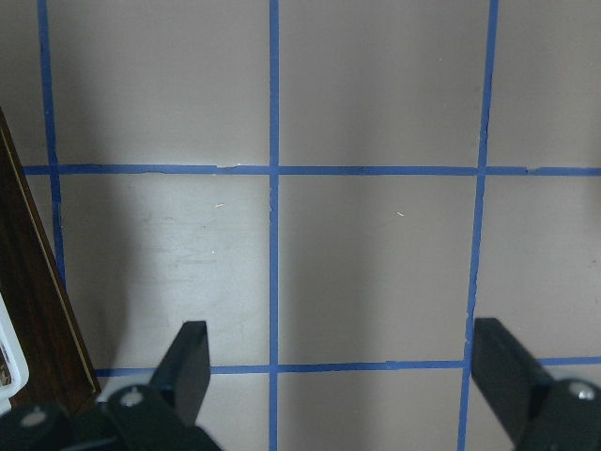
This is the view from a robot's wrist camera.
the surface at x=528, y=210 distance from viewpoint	51.3 cm.
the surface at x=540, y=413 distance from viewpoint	9.7 cm.
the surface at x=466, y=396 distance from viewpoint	54.5 cm.
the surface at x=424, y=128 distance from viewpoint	49.0 cm.
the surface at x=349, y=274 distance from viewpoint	51.0 cm.
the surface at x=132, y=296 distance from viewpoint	49.7 cm.
